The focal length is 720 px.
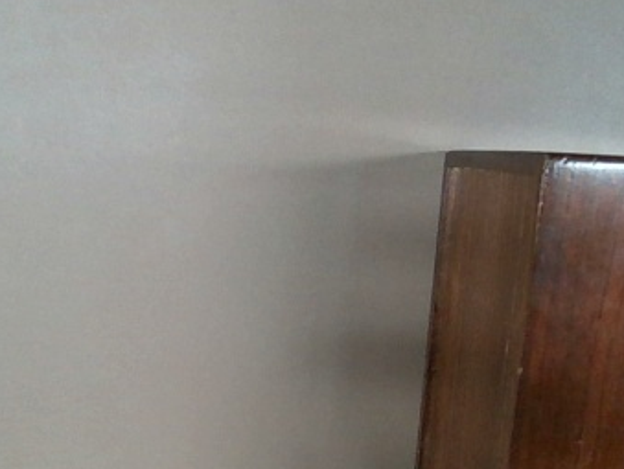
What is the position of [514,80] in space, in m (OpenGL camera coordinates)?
(0.156, 0.119, -0.574)

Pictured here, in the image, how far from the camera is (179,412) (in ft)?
1.931

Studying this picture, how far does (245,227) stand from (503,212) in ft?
0.727

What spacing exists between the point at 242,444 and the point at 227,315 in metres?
0.113

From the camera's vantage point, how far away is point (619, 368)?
0.383 meters

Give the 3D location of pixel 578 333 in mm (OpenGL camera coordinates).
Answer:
(139, -52, -379)

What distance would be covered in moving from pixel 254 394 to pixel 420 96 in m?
0.276

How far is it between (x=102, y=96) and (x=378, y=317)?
0.927ft

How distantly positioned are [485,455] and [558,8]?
0.348m

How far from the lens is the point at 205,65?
55.9 cm

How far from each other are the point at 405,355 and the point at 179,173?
0.238 metres

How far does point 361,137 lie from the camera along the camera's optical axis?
57.2 centimetres

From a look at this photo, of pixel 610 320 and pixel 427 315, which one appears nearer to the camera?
pixel 610 320

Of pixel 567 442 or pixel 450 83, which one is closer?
pixel 567 442

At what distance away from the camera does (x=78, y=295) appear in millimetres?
572

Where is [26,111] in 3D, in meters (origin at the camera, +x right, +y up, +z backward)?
(-0.225, 0.097, -0.554)

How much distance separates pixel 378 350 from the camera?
59.2 cm

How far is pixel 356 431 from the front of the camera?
599 millimetres

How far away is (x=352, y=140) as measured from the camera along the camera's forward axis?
0.572 metres

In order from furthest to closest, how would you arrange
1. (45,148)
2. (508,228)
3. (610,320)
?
1. (45,148)
2. (508,228)
3. (610,320)

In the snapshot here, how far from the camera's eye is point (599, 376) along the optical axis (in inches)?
15.06

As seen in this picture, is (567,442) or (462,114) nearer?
(567,442)

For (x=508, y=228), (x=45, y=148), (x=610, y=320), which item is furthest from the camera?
(x=45, y=148)
